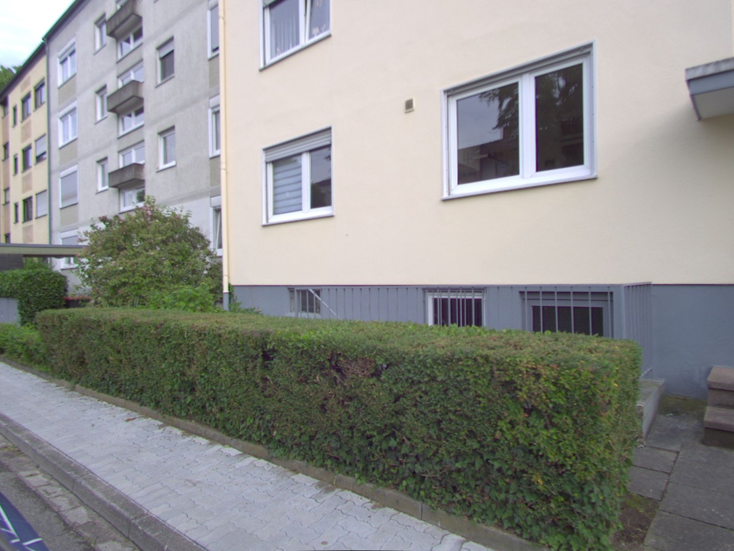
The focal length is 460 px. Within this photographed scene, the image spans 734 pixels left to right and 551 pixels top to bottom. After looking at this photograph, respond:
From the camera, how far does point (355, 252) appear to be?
6.80 metres

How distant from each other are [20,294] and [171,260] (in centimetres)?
439

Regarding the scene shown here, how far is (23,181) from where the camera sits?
81.8 feet

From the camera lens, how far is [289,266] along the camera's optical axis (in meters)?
7.74

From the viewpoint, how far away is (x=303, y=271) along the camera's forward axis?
7529 mm

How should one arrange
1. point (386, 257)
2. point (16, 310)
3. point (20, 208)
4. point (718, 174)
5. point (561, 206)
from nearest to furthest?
point (718, 174) < point (561, 206) < point (386, 257) < point (16, 310) < point (20, 208)

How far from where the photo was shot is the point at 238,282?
865cm

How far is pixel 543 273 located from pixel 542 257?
0.59 feet

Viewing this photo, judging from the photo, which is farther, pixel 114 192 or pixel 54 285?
pixel 114 192

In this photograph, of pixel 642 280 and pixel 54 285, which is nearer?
pixel 642 280

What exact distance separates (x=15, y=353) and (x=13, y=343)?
2.23 feet

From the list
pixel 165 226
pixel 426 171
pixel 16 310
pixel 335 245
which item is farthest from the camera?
pixel 16 310

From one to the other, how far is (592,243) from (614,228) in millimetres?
239

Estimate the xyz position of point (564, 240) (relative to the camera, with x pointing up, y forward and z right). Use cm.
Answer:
(36, 489, 210)

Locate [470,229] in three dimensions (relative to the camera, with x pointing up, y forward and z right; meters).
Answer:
(0.54, 5.59, 1.26)

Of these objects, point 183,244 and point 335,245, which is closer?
point 335,245

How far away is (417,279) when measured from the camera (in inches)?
239

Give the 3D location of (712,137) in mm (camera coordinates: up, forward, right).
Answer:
(1189, 4106, 3056)

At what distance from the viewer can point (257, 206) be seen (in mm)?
8306

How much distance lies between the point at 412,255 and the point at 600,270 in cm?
229

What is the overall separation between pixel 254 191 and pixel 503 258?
192 inches

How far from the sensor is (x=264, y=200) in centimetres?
820

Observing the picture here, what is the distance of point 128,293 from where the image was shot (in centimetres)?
845
